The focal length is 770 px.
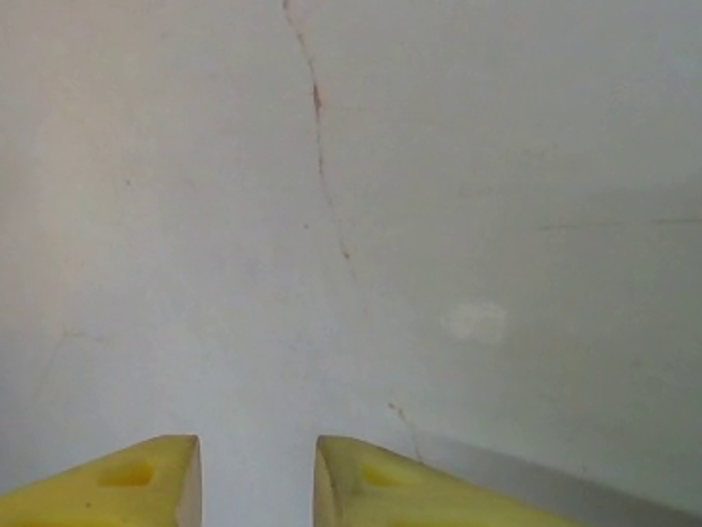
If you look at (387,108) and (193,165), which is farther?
(193,165)

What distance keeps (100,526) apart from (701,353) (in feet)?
0.21

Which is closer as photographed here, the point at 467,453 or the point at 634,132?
the point at 634,132

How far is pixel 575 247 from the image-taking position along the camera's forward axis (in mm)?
93

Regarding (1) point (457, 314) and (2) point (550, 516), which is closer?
(2) point (550, 516)

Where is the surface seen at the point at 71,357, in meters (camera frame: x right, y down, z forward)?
(-0.067, 0.023, 0.181)

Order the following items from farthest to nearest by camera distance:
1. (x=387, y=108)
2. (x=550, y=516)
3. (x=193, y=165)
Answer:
(x=193, y=165) > (x=387, y=108) > (x=550, y=516)

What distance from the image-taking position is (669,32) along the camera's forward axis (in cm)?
7.8

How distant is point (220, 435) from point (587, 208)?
0.09m

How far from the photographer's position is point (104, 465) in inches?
3.22

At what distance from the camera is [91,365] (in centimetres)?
17.6

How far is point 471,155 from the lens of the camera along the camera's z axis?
97mm

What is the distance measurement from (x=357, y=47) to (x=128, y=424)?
0.11m

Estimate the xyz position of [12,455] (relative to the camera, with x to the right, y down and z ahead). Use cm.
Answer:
(-10.2, 5.8, 22.6)

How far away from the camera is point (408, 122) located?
0.329ft

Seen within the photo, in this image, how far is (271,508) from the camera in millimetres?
149

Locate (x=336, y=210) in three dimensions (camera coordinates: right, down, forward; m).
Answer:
(-0.002, -0.008, 0.113)

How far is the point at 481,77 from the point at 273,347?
0.202 feet

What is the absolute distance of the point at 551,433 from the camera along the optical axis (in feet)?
0.34

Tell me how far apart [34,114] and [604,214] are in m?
0.12

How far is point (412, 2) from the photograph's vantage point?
9.3 centimetres

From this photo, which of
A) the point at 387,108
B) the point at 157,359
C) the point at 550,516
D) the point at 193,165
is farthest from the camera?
the point at 157,359

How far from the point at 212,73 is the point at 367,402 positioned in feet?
0.19
